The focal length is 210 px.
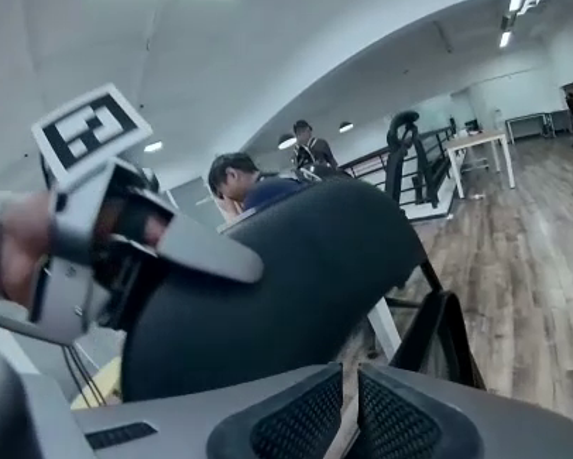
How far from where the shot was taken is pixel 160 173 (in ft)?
14.945

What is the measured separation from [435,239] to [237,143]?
153.67 inches

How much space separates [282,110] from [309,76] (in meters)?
0.739

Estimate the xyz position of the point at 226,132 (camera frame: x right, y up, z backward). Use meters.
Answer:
(-1.259, 1.956, -4.311)

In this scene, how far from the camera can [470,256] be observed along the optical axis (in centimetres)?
123.3

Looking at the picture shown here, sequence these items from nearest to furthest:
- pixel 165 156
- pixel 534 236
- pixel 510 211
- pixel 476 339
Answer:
pixel 476 339 < pixel 534 236 < pixel 510 211 < pixel 165 156

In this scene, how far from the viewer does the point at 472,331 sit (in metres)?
0.733

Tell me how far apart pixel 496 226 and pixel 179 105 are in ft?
18.226

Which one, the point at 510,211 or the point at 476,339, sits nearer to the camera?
the point at 476,339

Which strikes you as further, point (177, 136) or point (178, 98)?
point (177, 136)

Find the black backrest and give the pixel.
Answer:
(270, 277)

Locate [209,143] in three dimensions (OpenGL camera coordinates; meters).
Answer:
(-1.808, 1.968, -4.922)

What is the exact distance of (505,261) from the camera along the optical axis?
95.5 cm

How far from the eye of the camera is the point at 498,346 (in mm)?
565

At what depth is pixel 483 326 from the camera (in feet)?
2.320

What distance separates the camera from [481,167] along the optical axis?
116.81 inches

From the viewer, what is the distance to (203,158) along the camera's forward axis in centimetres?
517.4

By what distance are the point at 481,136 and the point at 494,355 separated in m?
2.919
